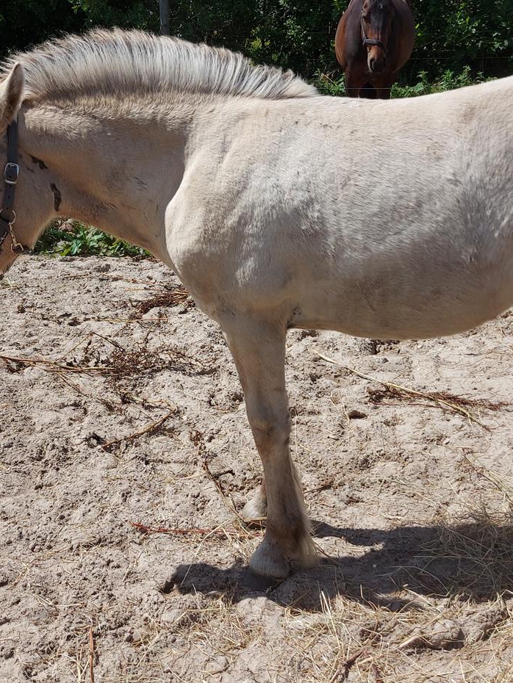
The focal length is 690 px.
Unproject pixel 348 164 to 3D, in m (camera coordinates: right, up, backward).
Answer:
(0.34, 0.66, -2.62)

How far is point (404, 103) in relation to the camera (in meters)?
2.79

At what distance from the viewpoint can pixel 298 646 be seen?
2.67 m

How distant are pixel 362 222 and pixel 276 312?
49cm

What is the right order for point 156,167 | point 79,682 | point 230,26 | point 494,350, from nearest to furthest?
point 79,682
point 156,167
point 494,350
point 230,26

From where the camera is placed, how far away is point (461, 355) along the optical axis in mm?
4929

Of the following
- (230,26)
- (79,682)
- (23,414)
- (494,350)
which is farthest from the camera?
(230,26)

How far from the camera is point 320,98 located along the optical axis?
2.98 m

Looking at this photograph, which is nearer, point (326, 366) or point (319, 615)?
point (319, 615)

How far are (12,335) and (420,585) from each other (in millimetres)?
3459

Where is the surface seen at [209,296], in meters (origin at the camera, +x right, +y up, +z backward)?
(-0.20, 0.18, -2.83)

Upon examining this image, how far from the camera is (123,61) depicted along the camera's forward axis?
2.97 m

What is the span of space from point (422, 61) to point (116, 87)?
12.6 metres

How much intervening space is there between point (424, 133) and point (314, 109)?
0.49 metres

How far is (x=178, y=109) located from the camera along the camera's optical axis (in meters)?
2.93

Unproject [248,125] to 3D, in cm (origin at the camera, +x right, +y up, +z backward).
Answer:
(-4, 89, -284)

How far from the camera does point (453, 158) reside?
2.52m

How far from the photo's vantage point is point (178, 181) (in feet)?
9.61

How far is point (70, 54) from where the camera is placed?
3.01 metres

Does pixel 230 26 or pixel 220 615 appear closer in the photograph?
pixel 220 615

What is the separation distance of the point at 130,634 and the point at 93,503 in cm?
89

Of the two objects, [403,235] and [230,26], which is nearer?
[403,235]

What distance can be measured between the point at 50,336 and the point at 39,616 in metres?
2.69
